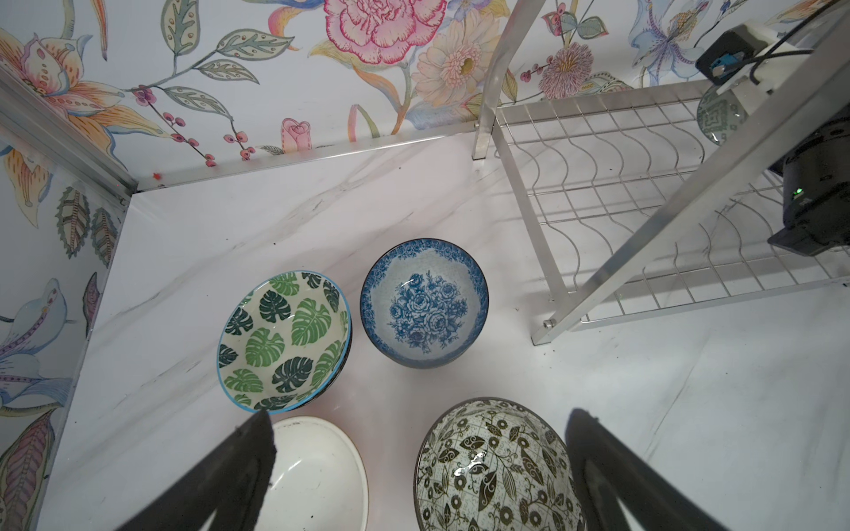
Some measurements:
**what in-plane offset gets the end effector aligned with the plain white bowl at (317, 494) in the wrist cam view
[centimeters]**
Left by 9 cm, down by 21 cm

**What's the lateral misalignment of the leaf bowl at (284, 344) relative to the jaws in centimeters?**
Left by 14 cm

**Is the separation between the blue floral bowl at (423, 295) and the tool tip below 40 cm?**
Yes

